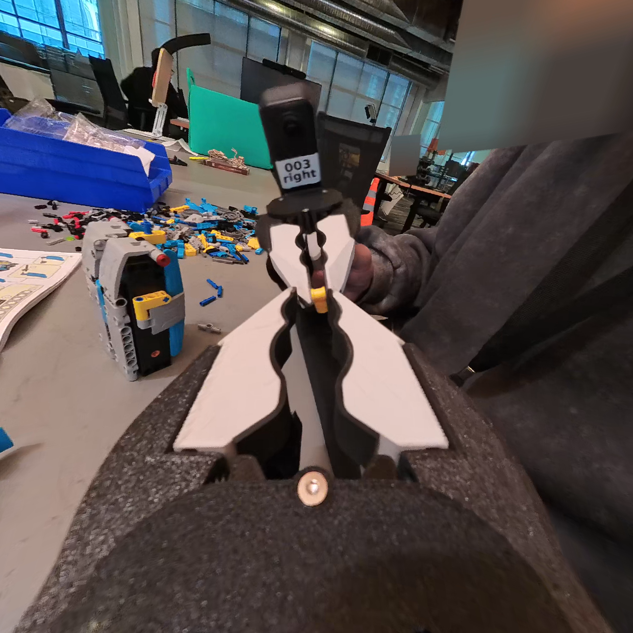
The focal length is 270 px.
### Between the grey table at [51, 394] and point [58, 86], what's the distance? (in cm)
615.9 centimeters

### Which sits closer to the camera, point [594, 390] or the blue bin at [78, 171], in this frame?
point [594, 390]

### How far away from the viewer does point [193, 391] sit? (in cm)
7.6 centimeters

### What's the distance from my viewpoint to the grey table at [51, 394]? (in cm)
19.7 centimeters

